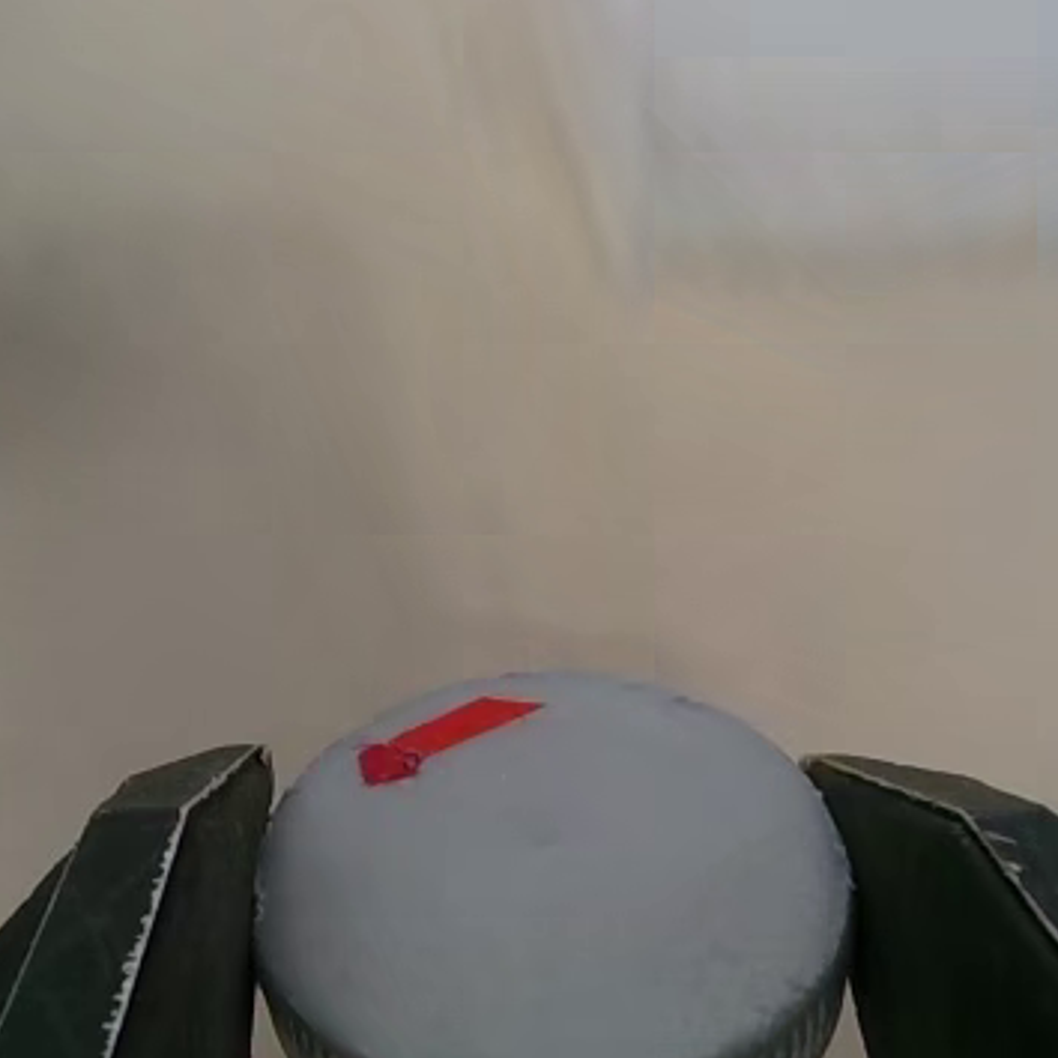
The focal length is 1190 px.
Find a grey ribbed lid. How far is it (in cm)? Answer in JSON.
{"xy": [554, 939], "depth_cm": 8.2}
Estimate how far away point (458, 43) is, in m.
0.194
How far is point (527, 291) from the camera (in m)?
0.166
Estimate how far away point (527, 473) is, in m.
0.148
